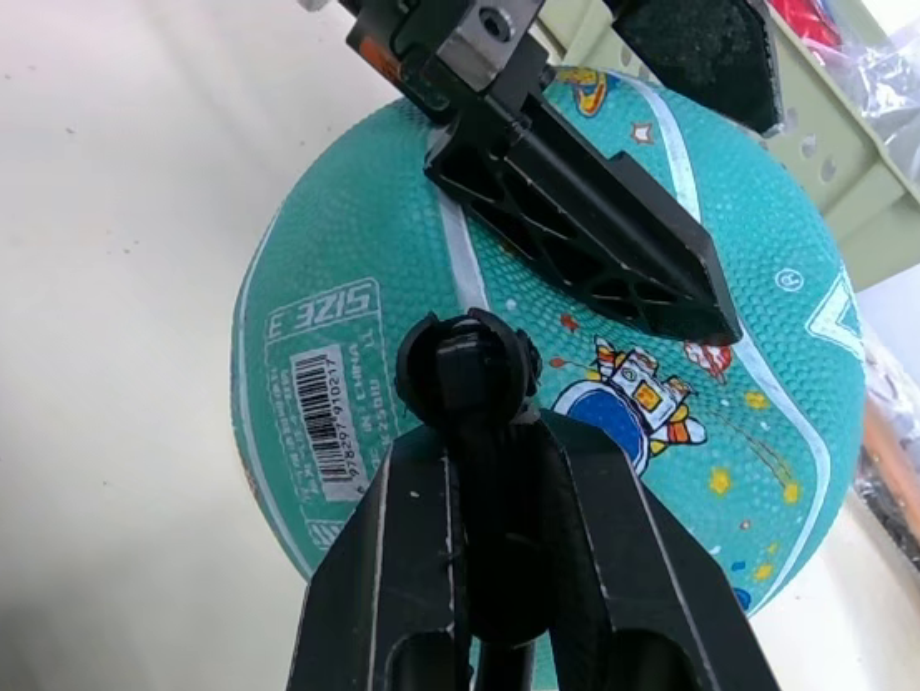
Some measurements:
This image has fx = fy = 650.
- From the camera, how far is the small white label near [321, 398]?
- 121mm
- What does the small white label near [321, 398] measure lengthwise?
- 29mm
- Guess how far the ball is from the lens.
- 121mm
